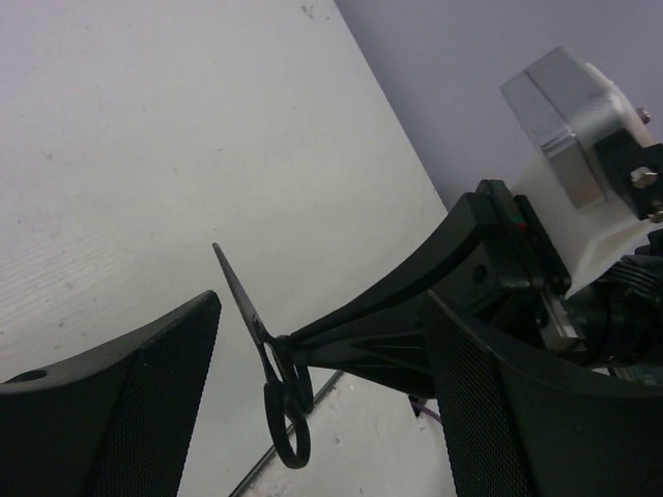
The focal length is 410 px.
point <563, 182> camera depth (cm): 12.0
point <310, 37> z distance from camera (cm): 61.7
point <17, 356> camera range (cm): 26.4
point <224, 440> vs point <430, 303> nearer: point <430, 303>
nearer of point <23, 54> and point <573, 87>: point <573, 87>
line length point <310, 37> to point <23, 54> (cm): 39.9
